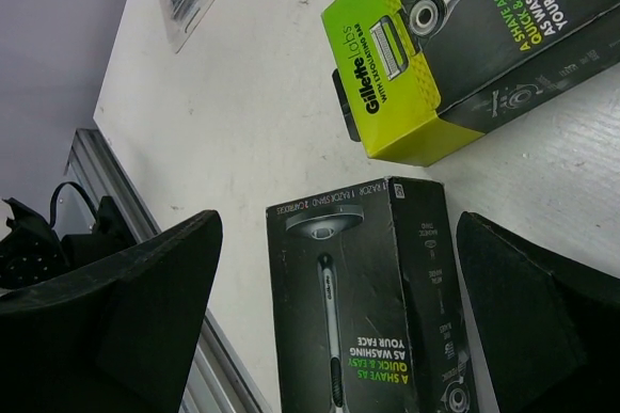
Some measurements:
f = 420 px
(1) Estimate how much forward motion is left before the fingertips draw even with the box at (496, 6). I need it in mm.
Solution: ~80 millimetres
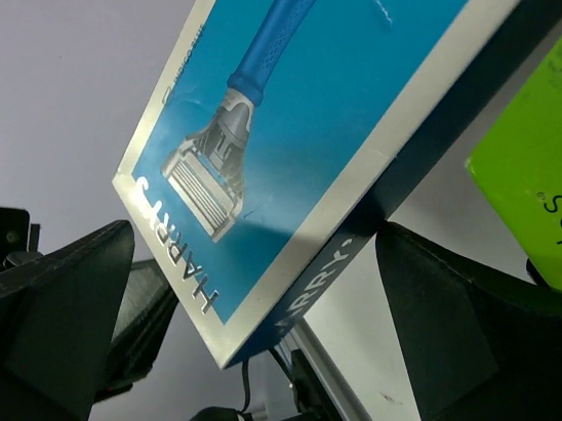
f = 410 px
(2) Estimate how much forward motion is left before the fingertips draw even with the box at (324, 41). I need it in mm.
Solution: ~31 millimetres
